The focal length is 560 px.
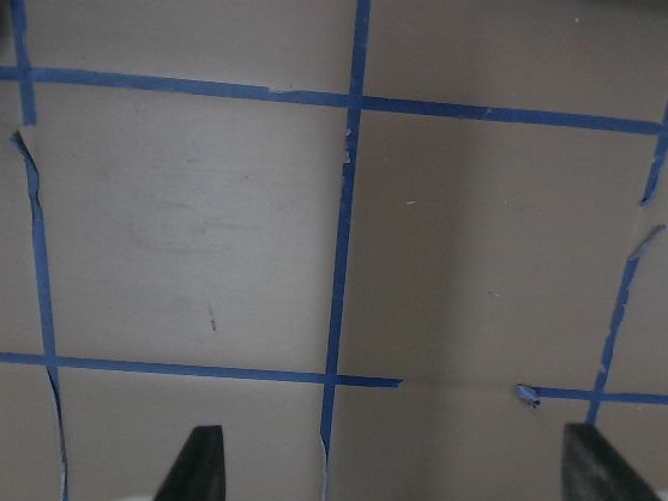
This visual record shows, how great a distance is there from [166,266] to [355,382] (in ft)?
0.63

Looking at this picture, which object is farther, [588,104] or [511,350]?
[511,350]

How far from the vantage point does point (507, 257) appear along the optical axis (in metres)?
0.45

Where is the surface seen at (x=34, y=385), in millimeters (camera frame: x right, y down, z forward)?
(-261, 118, 492)

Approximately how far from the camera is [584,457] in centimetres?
13.1

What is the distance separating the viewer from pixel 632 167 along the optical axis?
42.4 centimetres

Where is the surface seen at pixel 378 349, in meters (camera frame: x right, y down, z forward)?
(0.038, 0.086, 0.482)

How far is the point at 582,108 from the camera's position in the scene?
0.41 metres

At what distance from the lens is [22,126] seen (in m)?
0.42

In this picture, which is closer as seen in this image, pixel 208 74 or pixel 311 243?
pixel 208 74

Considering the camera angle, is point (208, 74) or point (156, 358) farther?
point (156, 358)

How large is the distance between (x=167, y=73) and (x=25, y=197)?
150 millimetres

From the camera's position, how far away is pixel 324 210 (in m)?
0.44

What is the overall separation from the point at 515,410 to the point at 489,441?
0.129 feet

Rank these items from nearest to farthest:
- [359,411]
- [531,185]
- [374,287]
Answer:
[531,185]
[374,287]
[359,411]

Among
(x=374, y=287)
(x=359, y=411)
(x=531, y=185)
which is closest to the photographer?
(x=531, y=185)

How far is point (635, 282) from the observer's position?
456mm

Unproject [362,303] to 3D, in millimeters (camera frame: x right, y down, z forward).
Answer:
(24, 45, 468)

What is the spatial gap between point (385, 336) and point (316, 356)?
6.3cm

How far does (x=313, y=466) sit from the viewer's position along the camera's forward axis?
20.58 inches

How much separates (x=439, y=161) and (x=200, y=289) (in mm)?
220

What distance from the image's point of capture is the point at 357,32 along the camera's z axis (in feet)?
1.30

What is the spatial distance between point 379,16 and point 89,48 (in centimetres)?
20.9
